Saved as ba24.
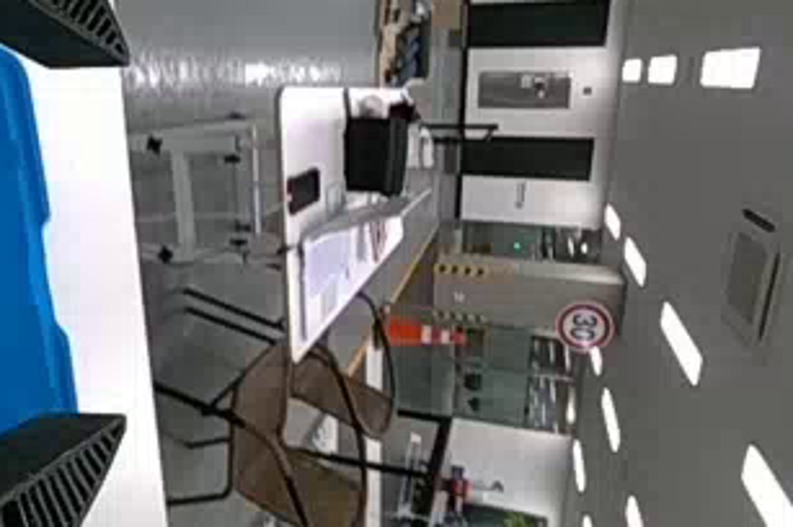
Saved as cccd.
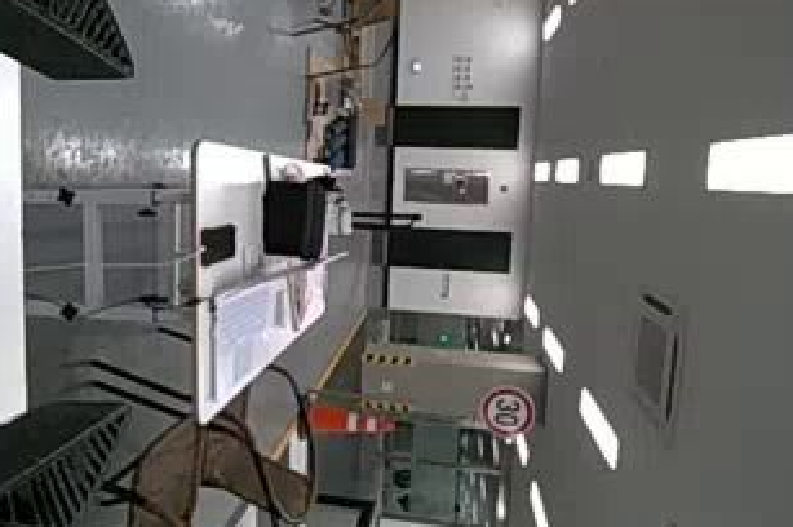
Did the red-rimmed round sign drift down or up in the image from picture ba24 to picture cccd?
down
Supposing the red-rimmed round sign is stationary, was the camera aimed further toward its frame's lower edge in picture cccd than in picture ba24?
no
